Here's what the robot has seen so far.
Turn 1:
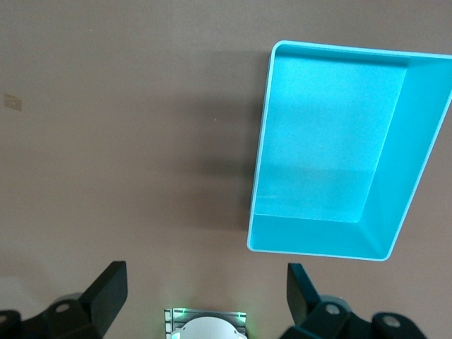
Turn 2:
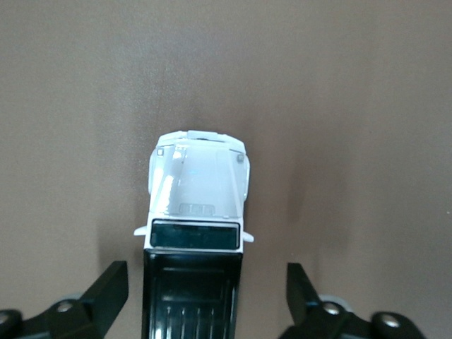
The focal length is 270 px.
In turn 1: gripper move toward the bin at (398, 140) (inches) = right 11, then up 3, then forward 11
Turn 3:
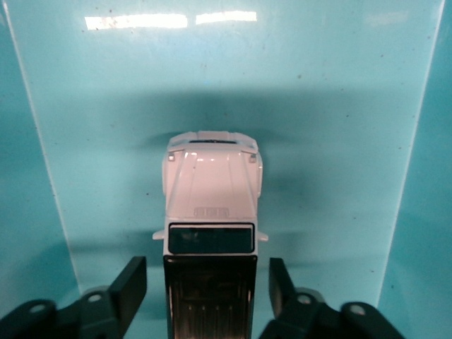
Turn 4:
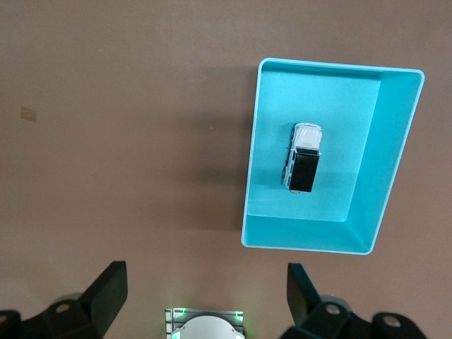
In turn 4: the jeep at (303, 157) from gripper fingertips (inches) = 14
